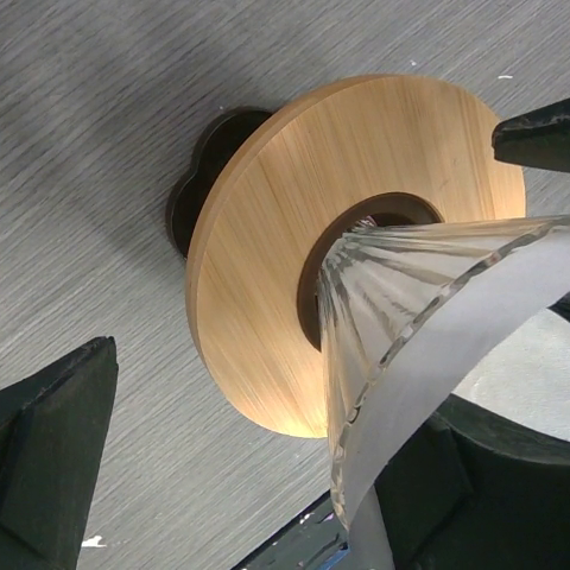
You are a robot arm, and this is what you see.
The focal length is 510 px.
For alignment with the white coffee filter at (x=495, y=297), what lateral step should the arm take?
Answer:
1.6 in to the right
